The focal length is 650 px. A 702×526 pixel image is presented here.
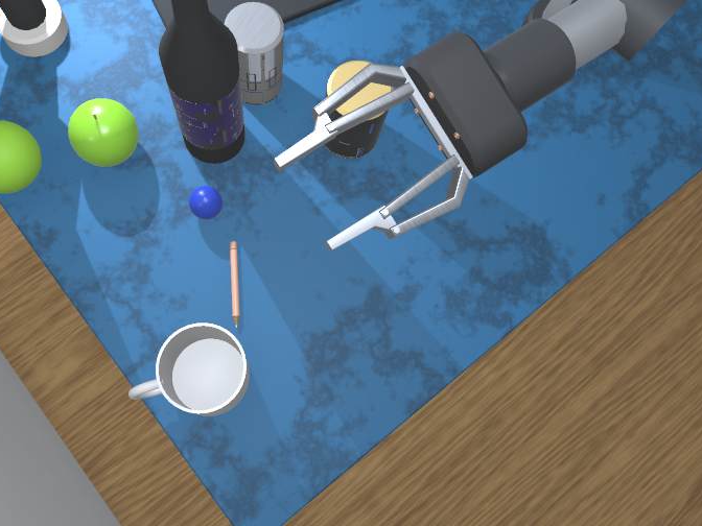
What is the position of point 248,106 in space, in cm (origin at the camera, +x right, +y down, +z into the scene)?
(-13.0, -19.7, 81.6)

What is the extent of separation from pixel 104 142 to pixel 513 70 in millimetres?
461

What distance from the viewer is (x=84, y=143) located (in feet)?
2.343

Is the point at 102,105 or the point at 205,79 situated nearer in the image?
the point at 205,79

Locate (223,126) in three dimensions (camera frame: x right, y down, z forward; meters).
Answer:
(-0.140, -0.149, 0.707)

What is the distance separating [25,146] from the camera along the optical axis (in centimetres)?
70.5

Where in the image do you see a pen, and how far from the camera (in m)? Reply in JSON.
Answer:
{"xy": [234, 282], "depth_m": 0.748}

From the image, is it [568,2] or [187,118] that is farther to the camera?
[568,2]

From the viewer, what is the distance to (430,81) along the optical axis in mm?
464

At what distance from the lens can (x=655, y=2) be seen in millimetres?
487

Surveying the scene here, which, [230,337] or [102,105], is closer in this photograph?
[230,337]

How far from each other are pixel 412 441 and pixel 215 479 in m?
1.008

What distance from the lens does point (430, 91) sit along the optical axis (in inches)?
18.39

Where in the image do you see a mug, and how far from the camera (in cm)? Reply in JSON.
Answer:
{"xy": [199, 371], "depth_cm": 72.2}

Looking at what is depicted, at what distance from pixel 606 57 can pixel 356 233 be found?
0.601m

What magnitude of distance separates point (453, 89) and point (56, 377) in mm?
1427

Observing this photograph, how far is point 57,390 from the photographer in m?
1.565

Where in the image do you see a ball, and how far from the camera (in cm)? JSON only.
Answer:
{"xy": [206, 202], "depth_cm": 73.8}

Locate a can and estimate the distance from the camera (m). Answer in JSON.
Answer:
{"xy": [258, 50], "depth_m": 0.703}

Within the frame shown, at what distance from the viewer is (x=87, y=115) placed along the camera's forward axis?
2.338 ft

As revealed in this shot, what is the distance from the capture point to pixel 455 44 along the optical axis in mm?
469
